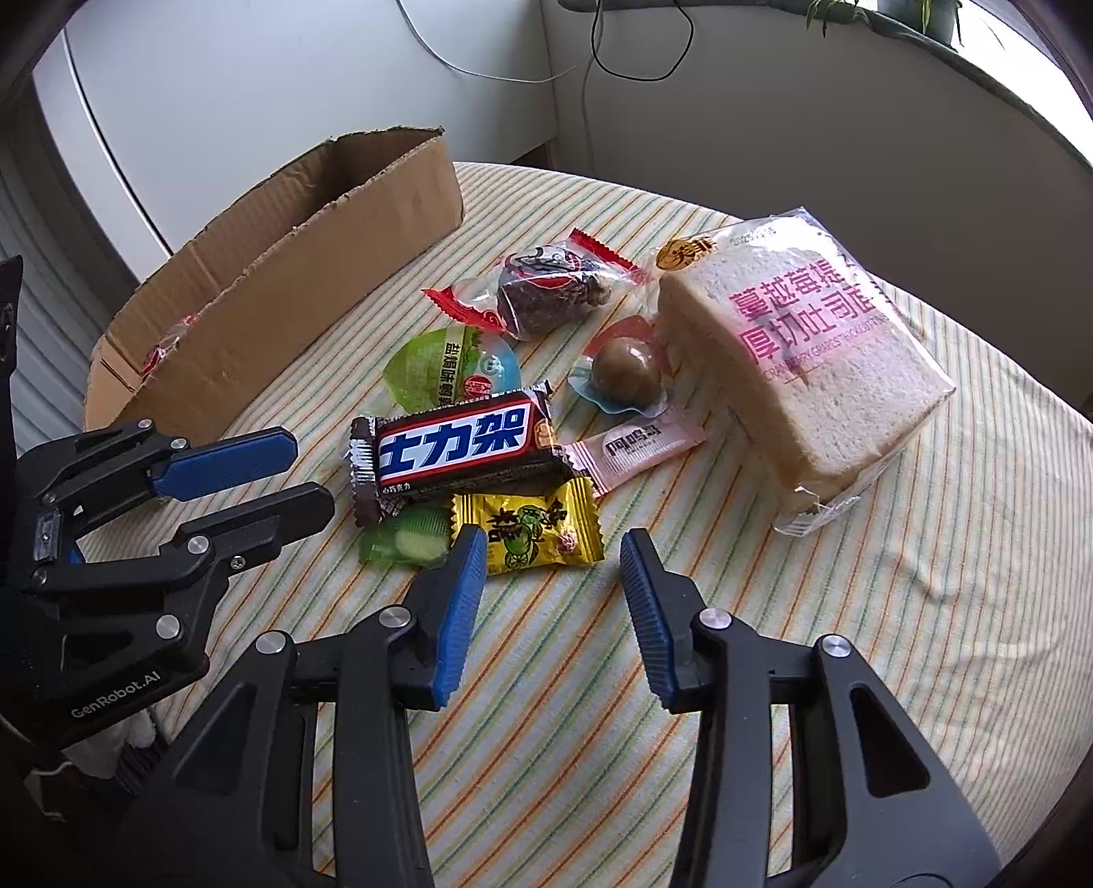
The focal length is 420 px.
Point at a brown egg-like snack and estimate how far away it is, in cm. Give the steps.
Pixel: (624, 365)
Edge pixels: (591, 372), (660, 372)
Size in the image = 660 - 591 = 69 px
Actual size ≈ 2.5 cm
Distance from the camera = focal length * actual size / size in the image = 420 * 2.5 / 69 = 15.2 cm
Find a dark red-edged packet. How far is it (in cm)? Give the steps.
Pixel: (483, 442)
Edge pixels: (443, 407), (463, 492)
Size in the image = sqrt((463 - 443)^2 + (492 - 407)^2) = 87 px
Actual size ≈ 2.9 cm
Distance from the camera = focal length * actual size / size in the image = 420 * 2.9 / 87 = 14.0 cm
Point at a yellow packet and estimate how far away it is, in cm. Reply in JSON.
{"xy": [529, 531], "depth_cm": 12.6}
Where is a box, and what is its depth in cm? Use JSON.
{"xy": [313, 238], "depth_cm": 16.0}
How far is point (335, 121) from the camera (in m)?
0.317
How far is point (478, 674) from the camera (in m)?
0.111
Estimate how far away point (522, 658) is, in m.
0.113
